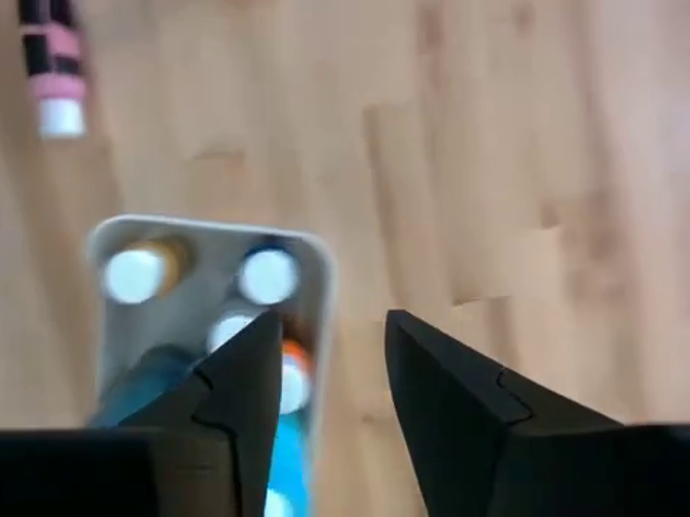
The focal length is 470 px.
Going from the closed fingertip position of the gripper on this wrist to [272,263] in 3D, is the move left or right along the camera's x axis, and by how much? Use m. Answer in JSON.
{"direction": "left", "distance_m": 0.037}

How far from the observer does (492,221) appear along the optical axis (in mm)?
359

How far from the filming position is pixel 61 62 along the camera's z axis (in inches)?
10.84

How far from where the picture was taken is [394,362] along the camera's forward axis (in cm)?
10.0

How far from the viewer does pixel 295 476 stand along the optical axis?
21.6cm

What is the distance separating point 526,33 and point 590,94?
0.07 m

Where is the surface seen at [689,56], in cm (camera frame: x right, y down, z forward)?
(25.3, -14.9, 36.8)

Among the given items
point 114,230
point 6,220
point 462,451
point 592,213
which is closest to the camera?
point 462,451

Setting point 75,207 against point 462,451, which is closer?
point 462,451

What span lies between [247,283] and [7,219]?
0.671 ft

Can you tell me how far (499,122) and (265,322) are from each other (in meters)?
0.31

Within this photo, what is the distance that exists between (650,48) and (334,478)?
0.40 metres

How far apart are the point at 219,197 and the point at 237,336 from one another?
255 mm

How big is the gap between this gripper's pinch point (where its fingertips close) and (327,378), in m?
0.25

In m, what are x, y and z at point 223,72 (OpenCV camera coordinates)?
(-0.085, -0.130, 0.319)

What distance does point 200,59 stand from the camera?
1.036 ft

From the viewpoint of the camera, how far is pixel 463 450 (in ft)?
0.23

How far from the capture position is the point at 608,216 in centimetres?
37.2

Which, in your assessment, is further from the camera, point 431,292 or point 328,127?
point 431,292

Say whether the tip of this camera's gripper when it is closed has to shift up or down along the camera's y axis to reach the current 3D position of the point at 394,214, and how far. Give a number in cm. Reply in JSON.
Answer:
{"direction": "up", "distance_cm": 5.0}

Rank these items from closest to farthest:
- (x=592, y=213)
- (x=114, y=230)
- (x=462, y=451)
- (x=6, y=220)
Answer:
(x=462, y=451), (x=114, y=230), (x=6, y=220), (x=592, y=213)

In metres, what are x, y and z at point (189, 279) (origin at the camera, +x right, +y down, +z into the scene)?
(-0.112, 0.015, 0.328)

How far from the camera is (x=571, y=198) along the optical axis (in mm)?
366

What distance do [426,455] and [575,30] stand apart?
1.205ft

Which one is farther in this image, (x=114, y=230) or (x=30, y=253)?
(x=30, y=253)

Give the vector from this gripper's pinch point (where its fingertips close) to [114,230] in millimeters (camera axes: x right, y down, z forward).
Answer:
(-126, -33, 135)

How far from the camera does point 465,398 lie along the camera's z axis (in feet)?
0.23
